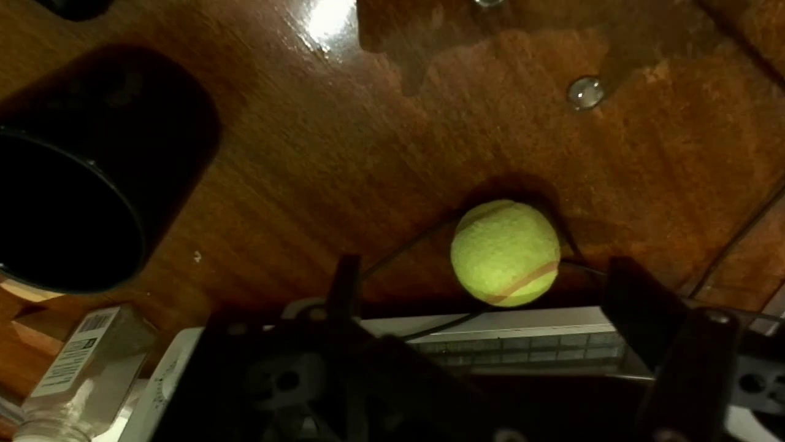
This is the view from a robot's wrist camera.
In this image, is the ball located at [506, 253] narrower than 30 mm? No.
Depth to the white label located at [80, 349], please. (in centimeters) 31.5 cm.
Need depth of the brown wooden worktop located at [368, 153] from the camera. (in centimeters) 26.7 cm.
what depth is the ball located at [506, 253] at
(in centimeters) 24.5 cm.
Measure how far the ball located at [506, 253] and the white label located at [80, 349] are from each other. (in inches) 11.7 in.
